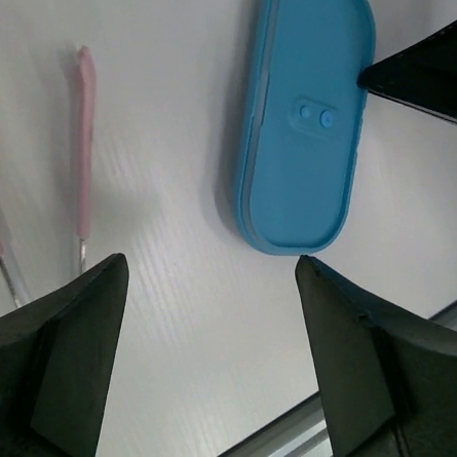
What distance along the pointing axis separates the jaws from the blue lid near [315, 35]? 18.3 centimeters.
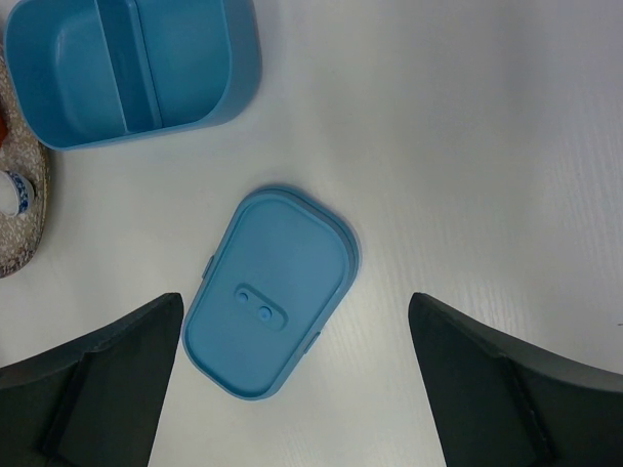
What distance along the pointing axis separates the jaws from the plate near [6, 243]? 18.7 centimeters.
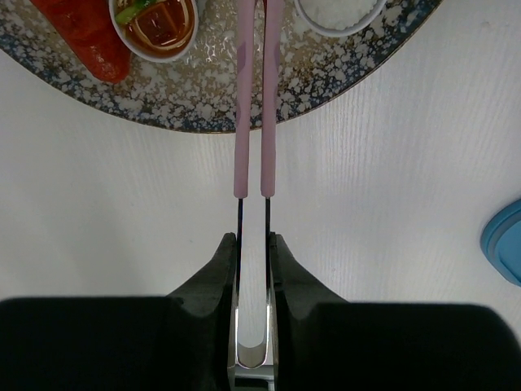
What distance along the pointing axis separates the jaws from the speckled plate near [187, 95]? 8.6 centimeters.
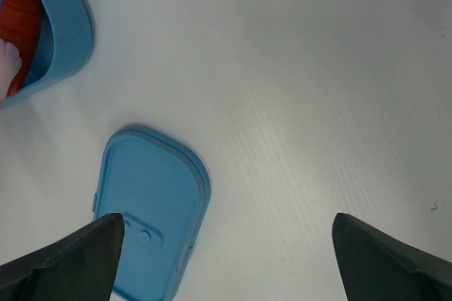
What distance along the pointing axis separates the jaws from the lid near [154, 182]? 11.0 centimeters.
